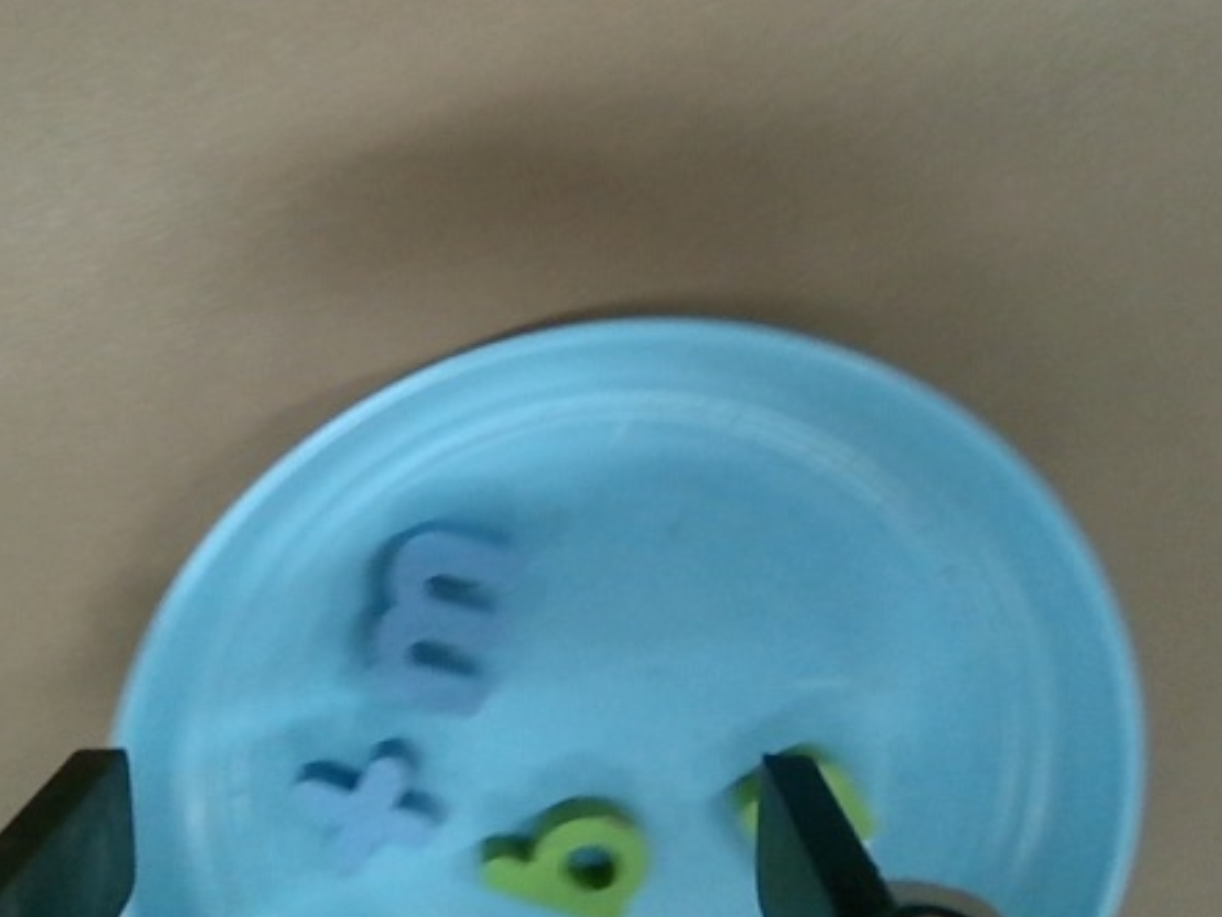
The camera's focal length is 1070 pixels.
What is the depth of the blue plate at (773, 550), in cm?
20.1
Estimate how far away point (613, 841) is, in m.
0.219
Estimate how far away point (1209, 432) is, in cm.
22.3
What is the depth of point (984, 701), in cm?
22.4
